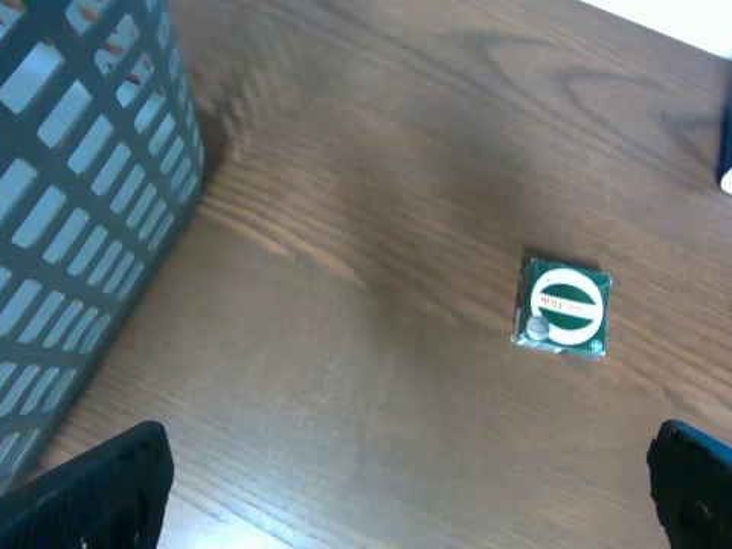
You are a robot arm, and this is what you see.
Relative to the camera, point (171, 299) sits at a depth of 37 centimetres.
Point (648, 147) has a depth from the camera of 43 centimetres.
Comparing point (81, 136) and point (699, 470), the smaller distance from the camera belongs to point (699, 470).
In camera coordinates, point (319, 362) has a depth of 36 centimetres.
The camera sees point (246, 340) at a depth of 37 centimetres.
From where the picture was taken, point (194, 439) is about 35 centimetres away.
